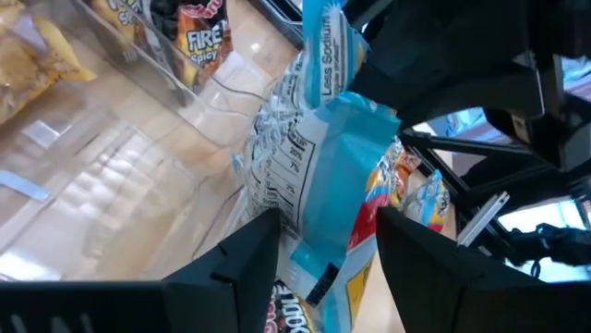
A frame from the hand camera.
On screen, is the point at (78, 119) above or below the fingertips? The point at (78, 119) appears above the fingertips in the picture.
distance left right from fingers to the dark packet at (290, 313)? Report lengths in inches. 0.7 inches left or so.
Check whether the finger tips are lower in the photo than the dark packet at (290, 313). No.
